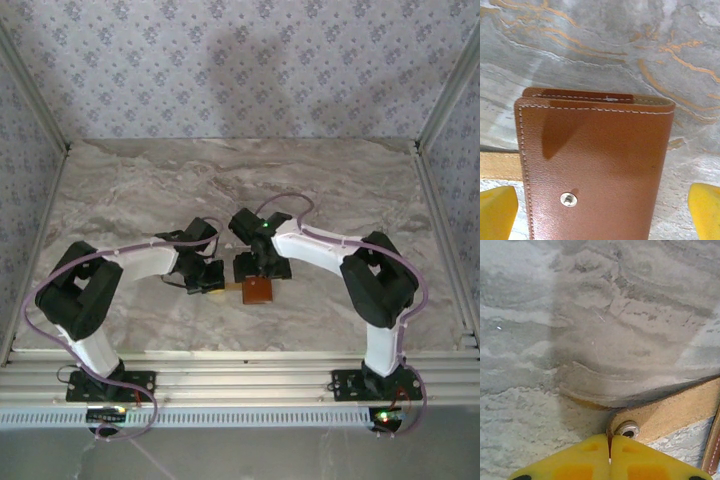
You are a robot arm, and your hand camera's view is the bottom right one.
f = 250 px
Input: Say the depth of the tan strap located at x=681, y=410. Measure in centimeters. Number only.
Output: 10.2
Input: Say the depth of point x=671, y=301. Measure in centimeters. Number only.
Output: 7.9
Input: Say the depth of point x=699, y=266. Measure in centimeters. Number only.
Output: 7.8
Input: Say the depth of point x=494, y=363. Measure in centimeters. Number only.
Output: 6.5
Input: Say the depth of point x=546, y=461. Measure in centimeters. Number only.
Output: 7.1
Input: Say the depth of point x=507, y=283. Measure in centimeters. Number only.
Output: 5.8
